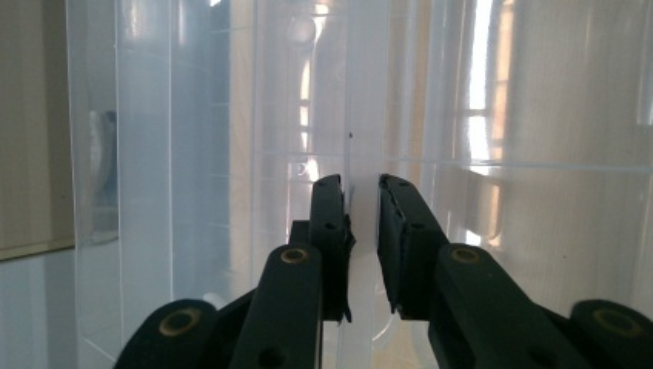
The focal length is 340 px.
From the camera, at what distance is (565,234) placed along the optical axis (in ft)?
0.730

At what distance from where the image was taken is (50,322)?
1015 millimetres

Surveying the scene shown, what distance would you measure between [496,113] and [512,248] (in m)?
0.098

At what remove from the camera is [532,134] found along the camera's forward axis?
0.749ft

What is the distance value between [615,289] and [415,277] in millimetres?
214

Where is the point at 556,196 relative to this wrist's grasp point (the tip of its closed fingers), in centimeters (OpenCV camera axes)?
(14.5, 0.1, 11.0)

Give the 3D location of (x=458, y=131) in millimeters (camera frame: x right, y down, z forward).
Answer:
(99, -40, 254)

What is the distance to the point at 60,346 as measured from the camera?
3.416ft

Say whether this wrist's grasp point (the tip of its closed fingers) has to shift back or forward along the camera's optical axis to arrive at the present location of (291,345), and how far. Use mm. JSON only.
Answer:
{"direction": "back", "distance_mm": 63}

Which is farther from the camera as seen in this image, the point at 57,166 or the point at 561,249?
the point at 57,166

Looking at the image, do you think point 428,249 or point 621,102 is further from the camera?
point 621,102

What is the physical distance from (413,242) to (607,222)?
8.13 inches

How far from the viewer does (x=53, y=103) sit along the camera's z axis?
1.019m

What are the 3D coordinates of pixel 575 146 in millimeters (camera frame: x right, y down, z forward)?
(162, -24, 216)

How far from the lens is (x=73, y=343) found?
42.17 inches

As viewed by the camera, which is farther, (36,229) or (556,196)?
(36,229)

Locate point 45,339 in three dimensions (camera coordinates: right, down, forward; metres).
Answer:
(-0.855, 0.471, 1.007)

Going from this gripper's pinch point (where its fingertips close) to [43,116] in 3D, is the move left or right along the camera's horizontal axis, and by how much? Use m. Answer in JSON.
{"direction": "left", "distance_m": 0.866}

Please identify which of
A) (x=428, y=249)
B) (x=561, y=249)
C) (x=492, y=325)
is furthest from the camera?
(x=561, y=249)

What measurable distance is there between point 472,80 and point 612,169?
0.106 meters

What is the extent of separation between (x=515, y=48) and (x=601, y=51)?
0.158 feet

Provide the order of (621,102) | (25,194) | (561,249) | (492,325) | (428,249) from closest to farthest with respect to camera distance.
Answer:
1. (492,325)
2. (428,249)
3. (621,102)
4. (561,249)
5. (25,194)

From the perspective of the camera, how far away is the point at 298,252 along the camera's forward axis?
0.075 metres

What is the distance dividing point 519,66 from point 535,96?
0.075 feet

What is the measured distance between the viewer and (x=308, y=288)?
6.3 centimetres

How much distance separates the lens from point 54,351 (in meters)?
1.029

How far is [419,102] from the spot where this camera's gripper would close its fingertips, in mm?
177
